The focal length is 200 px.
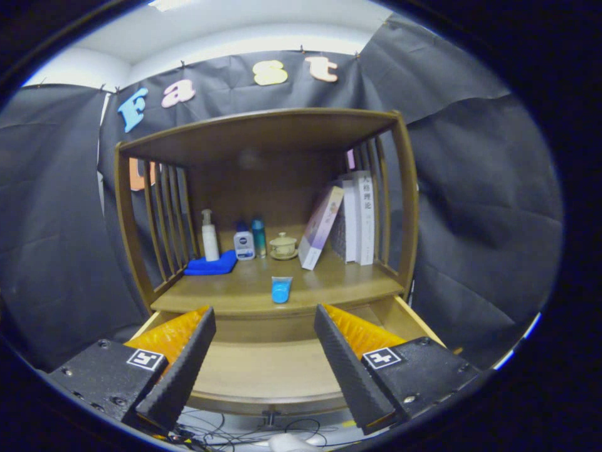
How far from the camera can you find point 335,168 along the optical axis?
65.1 cm

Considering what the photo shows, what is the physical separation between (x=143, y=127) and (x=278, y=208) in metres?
1.067

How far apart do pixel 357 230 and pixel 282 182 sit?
296 millimetres

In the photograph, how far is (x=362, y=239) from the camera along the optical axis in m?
0.492

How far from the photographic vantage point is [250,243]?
609mm

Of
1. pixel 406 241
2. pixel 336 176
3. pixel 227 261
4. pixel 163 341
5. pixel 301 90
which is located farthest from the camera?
pixel 301 90

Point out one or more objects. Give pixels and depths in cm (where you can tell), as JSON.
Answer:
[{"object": "white pump bottle", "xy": [209, 236], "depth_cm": 58.5}, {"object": "small blue tube", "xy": [281, 289], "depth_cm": 36.1}, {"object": "pulled-out drawer", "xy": [261, 370]}, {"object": "lidded cup", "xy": [284, 246], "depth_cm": 58.9}, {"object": "white-and-blue bottle", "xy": [244, 243], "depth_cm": 60.6}, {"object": "folded blue cloth", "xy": [209, 265], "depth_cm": 51.1}]

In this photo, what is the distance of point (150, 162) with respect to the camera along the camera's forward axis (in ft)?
1.271

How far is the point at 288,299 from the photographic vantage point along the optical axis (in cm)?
38.3

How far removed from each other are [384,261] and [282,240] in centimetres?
31.0

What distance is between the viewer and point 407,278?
0.353 m

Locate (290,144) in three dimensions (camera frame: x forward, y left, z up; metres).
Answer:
(0.492, 0.022, 0.245)

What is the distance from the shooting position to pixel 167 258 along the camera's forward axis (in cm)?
43.2

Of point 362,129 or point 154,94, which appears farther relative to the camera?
point 154,94

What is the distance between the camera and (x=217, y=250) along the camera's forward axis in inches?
23.93

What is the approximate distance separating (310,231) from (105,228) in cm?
122.2

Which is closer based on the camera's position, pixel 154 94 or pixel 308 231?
pixel 308 231

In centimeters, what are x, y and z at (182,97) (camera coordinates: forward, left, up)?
(79.3, 64.7, 89.2)
